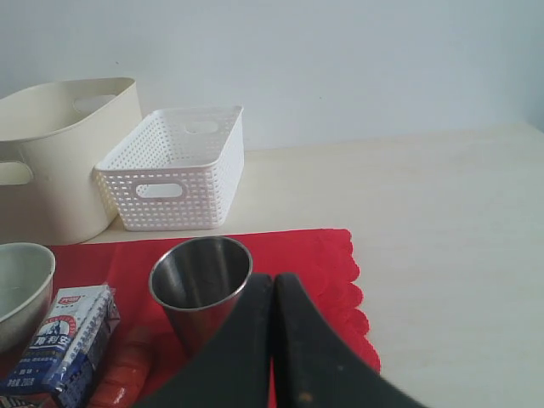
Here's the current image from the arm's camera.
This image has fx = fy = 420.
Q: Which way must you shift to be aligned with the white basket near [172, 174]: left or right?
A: left
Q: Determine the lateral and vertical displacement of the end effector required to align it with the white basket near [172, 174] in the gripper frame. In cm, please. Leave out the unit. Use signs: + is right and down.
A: (-10.5, 7.4)
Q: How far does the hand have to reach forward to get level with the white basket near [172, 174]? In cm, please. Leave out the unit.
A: 33.8
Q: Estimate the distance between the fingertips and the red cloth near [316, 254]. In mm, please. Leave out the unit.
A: 317
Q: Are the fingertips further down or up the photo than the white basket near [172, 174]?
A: down
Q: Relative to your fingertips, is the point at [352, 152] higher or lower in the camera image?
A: higher
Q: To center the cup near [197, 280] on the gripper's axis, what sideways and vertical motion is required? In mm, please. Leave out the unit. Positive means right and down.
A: (-61, 125)
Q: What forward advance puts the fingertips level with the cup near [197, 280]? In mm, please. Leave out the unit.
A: 206
